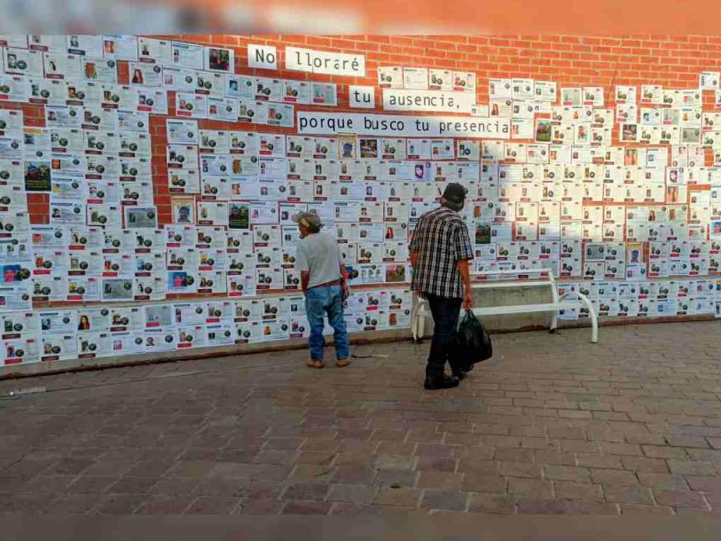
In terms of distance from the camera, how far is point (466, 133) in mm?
7450

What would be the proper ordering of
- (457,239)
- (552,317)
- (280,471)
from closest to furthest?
1. (280,471)
2. (457,239)
3. (552,317)

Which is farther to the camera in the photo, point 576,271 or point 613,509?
point 576,271

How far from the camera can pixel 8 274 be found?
602 cm

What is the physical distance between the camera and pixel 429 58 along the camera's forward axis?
723cm

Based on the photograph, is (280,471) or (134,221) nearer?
(280,471)

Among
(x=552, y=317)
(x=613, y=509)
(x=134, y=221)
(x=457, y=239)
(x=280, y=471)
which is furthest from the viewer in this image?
(x=552, y=317)

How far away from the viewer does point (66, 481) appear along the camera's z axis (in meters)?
3.91

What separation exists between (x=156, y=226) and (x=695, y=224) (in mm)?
6642

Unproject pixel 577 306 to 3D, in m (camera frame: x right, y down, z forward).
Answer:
(2.58, 0.43, 7.49)

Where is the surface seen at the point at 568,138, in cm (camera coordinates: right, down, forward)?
(256, -162, 779)

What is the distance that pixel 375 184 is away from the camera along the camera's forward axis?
721 cm

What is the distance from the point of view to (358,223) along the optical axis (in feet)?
23.6

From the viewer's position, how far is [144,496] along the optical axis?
3.67 metres

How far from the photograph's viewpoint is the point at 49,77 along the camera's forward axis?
596 centimetres

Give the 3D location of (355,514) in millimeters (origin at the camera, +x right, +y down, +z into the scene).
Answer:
(-28, 1302, 3388)

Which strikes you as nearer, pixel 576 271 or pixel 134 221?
pixel 134 221

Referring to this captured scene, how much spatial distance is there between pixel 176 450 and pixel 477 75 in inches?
211

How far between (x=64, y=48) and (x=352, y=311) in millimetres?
3894

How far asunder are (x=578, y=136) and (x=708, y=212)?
2.09m

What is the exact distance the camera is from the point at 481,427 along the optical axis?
4616 millimetres

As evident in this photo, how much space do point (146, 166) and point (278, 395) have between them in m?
2.68

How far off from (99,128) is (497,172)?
437cm
